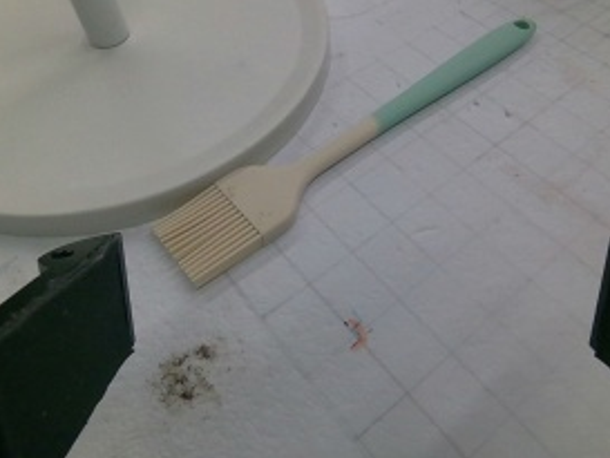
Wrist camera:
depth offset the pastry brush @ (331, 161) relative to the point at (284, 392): 4.5 centimeters
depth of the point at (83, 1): 20.6 centimeters
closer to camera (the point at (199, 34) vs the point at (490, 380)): the point at (490, 380)
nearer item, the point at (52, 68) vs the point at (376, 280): the point at (376, 280)
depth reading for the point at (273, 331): 15.7 centimeters
